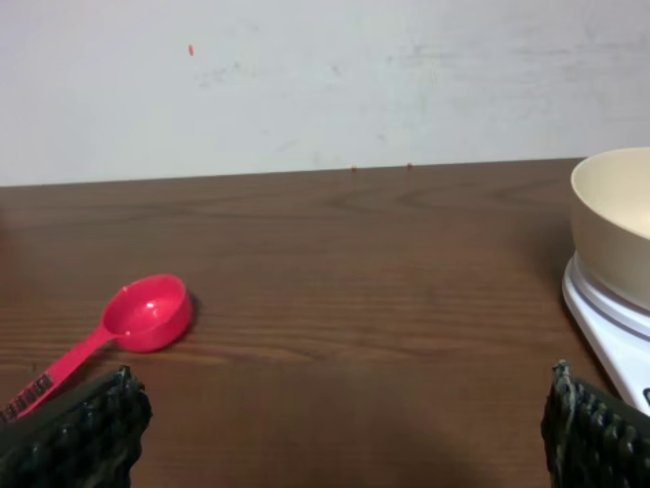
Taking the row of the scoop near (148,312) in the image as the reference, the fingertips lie below it.
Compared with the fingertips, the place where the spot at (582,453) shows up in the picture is lower.
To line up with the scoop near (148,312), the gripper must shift left.
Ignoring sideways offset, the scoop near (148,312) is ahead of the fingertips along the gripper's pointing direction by 22.8 cm.
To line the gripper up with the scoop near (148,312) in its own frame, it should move 16.4 cm to the left and 13.6 cm down.
